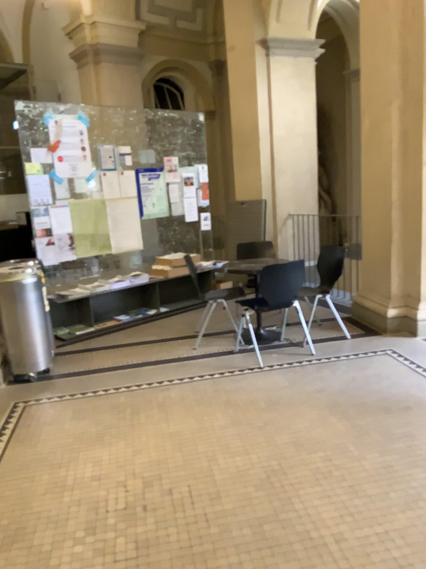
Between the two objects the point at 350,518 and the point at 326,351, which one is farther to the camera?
the point at 326,351

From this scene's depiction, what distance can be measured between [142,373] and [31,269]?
1228 millimetres

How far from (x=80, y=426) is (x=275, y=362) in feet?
5.30

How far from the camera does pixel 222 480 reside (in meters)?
2.28

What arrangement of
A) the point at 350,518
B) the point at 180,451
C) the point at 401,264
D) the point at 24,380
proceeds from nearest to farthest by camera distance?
1. the point at 350,518
2. the point at 180,451
3. the point at 24,380
4. the point at 401,264

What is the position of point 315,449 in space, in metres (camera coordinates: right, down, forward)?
(0.54, 0.89, 2.49)

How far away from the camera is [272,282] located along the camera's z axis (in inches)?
169

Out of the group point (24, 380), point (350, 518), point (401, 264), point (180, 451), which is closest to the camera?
point (350, 518)

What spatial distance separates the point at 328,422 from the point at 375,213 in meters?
2.30

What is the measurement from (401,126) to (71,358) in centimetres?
355

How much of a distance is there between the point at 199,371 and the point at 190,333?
1095mm

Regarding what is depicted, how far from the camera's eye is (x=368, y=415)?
2.80 m

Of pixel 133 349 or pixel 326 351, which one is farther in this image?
pixel 133 349

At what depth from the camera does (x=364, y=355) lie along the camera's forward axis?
378cm

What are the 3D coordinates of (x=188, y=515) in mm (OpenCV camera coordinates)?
(-112, 1031, 2051)

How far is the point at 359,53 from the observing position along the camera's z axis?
4.33 m

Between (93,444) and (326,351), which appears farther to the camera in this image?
(326,351)

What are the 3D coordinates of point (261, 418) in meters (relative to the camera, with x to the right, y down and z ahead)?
(0.30, 0.84, 2.88)

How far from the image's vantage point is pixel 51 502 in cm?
221

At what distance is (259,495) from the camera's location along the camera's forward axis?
2.15 meters

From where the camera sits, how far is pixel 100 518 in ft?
6.82

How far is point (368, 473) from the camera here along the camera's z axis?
2.25 m

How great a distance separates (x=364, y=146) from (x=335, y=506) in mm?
3452
